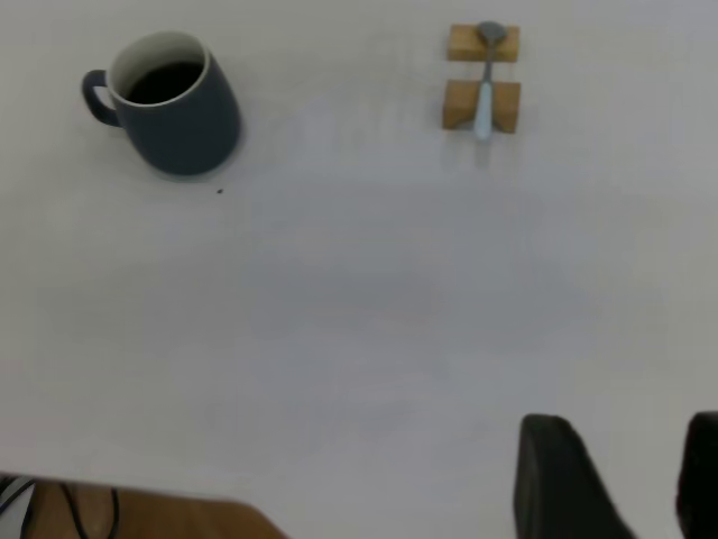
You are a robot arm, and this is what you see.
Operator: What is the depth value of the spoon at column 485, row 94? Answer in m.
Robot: 0.541 m
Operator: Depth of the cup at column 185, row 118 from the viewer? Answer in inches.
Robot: 20.6 in
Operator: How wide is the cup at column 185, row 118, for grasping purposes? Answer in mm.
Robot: 90 mm
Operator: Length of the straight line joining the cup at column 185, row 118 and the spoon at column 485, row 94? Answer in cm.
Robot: 23.4 cm
